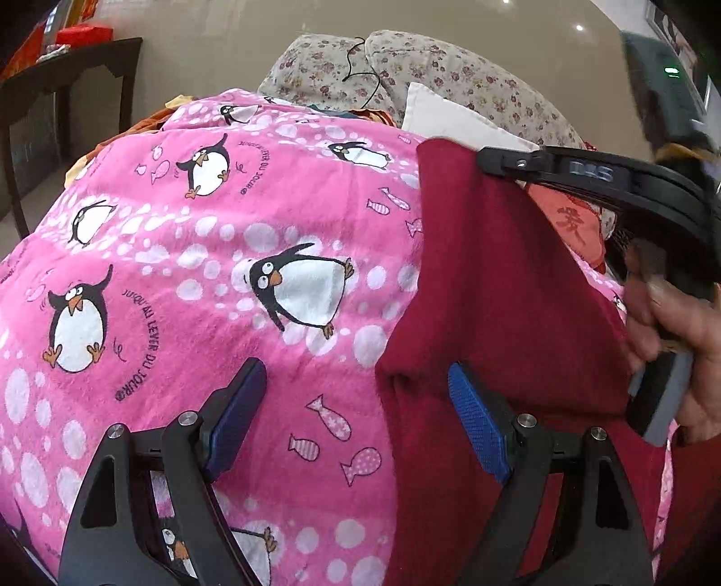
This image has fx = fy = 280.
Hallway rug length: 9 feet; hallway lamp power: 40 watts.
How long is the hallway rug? 9 feet
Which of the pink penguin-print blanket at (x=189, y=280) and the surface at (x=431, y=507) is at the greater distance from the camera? The pink penguin-print blanket at (x=189, y=280) is deeper.
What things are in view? Blanket, dark red cloth, grippers, hand, cushions, wooden chair
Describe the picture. A hand holds a black gripper device that is pinching a dark red cloth over a pink penguin-print blanket, with floral cushions behind.
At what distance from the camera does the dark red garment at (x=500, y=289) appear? The dark red garment at (x=500, y=289) sits about 5.5 inches away.
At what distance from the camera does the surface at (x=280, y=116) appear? About 11.3 inches.
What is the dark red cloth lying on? A pink patterned blanket
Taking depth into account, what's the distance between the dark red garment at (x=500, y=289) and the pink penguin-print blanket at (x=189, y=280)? It's about 6.5 inches.
